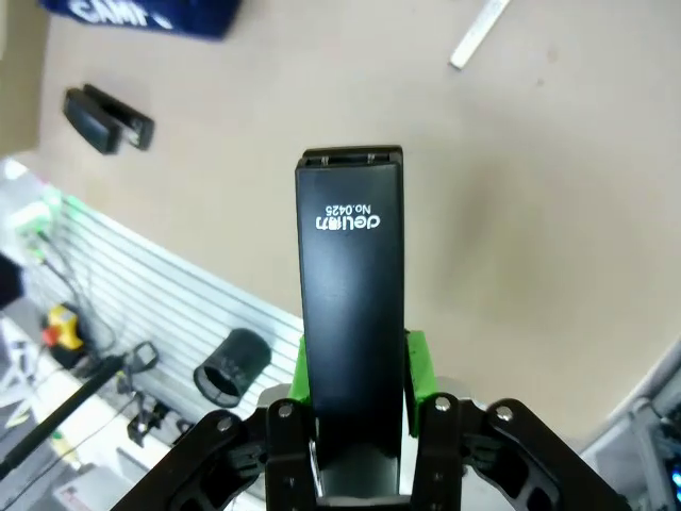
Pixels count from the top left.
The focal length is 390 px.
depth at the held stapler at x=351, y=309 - 102 millimetres
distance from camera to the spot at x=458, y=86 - 236 millimetres
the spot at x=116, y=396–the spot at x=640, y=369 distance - 921 millimetres
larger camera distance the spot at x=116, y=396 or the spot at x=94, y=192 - the spot at x=116, y=396
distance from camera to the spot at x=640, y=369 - 271 millimetres
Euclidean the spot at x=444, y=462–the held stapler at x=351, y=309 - 46 millimetres
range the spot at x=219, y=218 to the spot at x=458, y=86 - 231 millimetres
